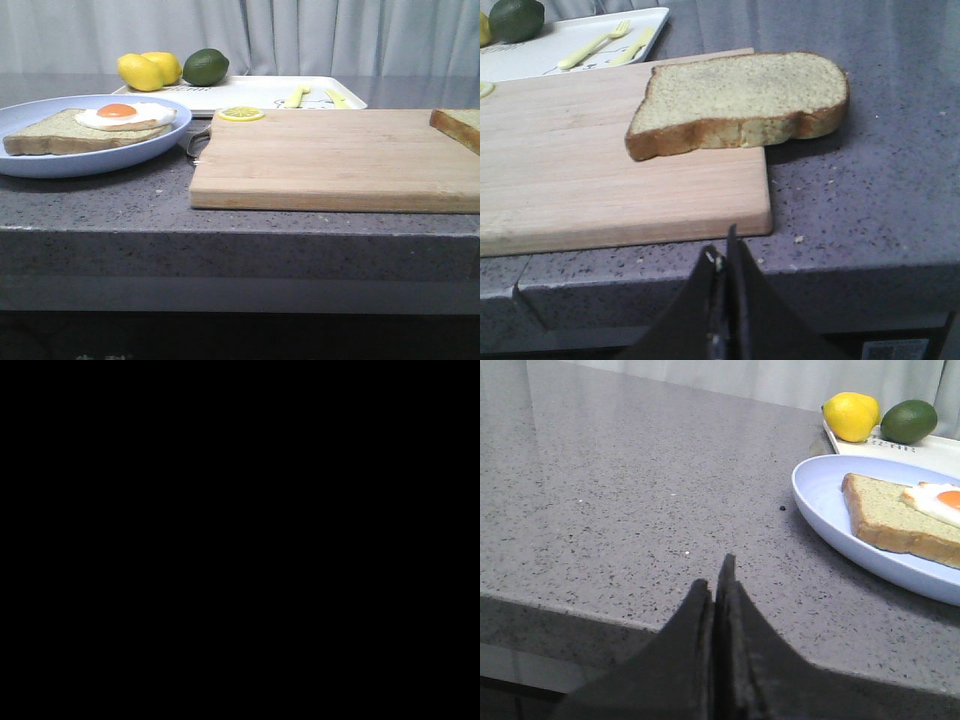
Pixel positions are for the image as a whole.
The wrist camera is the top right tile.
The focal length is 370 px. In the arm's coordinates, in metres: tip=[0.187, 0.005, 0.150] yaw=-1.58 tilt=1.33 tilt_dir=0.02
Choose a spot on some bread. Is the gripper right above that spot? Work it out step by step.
Bread: at (739, 97)
Going straight down, the gripper lands at: (745, 348)
Error right in the picture ≈ 0.011 m
Error up in the picture ≈ 0.150 m
Picture right, in the arm's axes = (cos(yaw), sin(yaw)) = (cos(-1.58), sin(-1.58)) = (-0.009, -1.000)
Picture up, in the arm's axes = (-sin(yaw), cos(yaw)) = (1.000, -0.009)
Move = error right × picture right + error up × picture up = 0.011 × (-0.009, -1.000) + 0.150 × (1.000, -0.009) = (0.150, -0.012) m
Goal = tip + move = (0.187, 0.005) + (0.150, -0.012) = (0.337, -0.007) m
Length of the move = √(0.150² + (-0.012)²) = 0.150 m
Lined up (within 0.02 m)? 0.150 ≥ 0.02, so no
